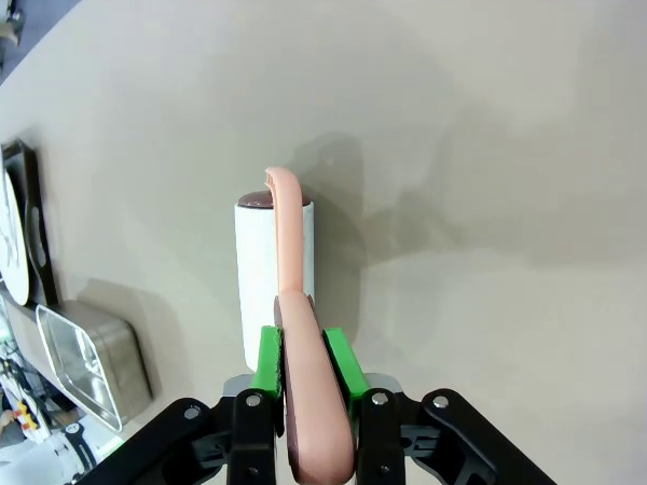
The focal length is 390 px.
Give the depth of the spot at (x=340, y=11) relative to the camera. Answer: 7.6 inches.
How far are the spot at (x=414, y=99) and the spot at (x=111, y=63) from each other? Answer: 11.3 inches.
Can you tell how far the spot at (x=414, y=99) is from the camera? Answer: 7.3 inches.
